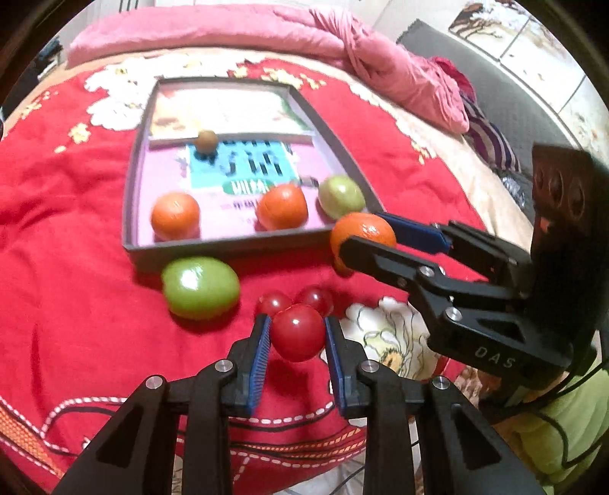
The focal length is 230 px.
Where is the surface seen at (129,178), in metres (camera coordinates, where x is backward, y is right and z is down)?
(-0.139, -0.132, -0.064)

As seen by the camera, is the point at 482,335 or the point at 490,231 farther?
the point at 490,231

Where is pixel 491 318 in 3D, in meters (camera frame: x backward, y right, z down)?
(-0.070, 0.078, 0.023)

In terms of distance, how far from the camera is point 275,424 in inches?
5.34

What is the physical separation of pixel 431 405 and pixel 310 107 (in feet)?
1.18

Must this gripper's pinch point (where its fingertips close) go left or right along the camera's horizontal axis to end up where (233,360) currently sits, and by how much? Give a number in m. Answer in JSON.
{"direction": "left", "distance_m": 0.025}

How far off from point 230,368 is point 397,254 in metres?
0.09

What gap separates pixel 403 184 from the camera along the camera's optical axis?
31.9 centimetres

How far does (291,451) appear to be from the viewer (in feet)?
0.44

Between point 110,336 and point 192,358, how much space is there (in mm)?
61

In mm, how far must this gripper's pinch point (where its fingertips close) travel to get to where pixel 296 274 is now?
66

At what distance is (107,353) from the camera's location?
10.7cm

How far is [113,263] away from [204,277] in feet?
0.26

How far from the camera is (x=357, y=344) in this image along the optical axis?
0.10 meters

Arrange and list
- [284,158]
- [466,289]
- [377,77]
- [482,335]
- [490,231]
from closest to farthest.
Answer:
[482,335] < [466,289] < [284,158] < [490,231] < [377,77]

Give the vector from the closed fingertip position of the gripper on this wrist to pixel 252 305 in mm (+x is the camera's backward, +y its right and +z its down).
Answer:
(-39, -35, -2)

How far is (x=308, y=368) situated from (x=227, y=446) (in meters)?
0.12

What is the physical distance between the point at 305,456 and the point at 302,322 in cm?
12.6

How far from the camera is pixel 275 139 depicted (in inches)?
10.16

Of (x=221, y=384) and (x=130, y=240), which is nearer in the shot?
(x=221, y=384)

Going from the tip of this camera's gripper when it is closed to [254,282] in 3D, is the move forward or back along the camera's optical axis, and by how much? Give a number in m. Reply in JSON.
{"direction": "forward", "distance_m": 0.046}

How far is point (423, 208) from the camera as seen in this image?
30.9 cm

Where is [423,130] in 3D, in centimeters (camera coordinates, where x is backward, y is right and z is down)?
(-53.8, 36.1, -37.9)

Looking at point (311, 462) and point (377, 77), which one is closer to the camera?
point (311, 462)

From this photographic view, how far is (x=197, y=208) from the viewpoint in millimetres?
155

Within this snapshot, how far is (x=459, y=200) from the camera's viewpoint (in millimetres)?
369

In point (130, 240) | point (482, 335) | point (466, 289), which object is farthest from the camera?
point (130, 240)
